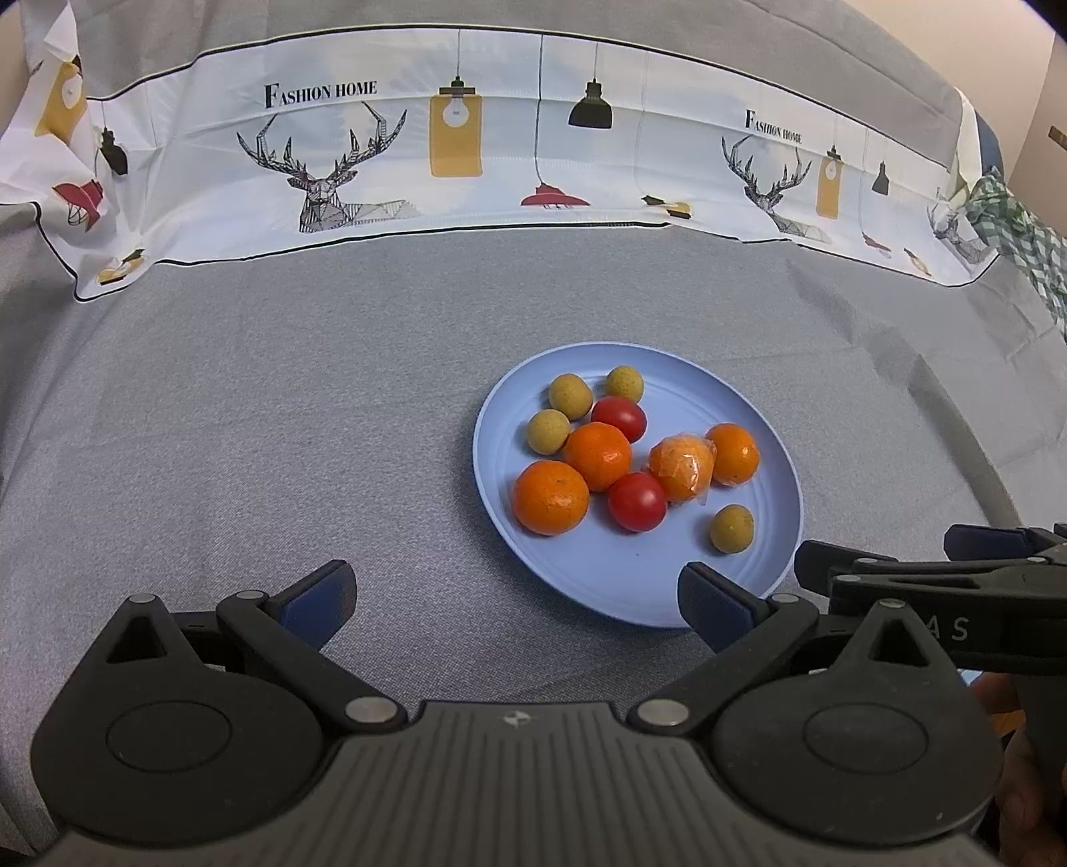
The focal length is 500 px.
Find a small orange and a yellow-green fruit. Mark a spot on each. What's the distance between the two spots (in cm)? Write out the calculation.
Small orange: at (598, 449), depth ≈ 26.8 cm
Yellow-green fruit: at (568, 393), depth ≈ 30.2 cm
Gap across the image ≈ 3.7 cm
Depth gap = 30.2 − 26.8 = 3.4 cm
Straight-line distance = √(gap across the image² + depth gap²) = √(3.7² + 3.4²) = 5.0 cm
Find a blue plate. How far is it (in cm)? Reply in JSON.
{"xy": [620, 573], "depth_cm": 25.1}
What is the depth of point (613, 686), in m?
0.215
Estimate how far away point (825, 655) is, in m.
0.079
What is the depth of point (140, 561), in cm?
20.9
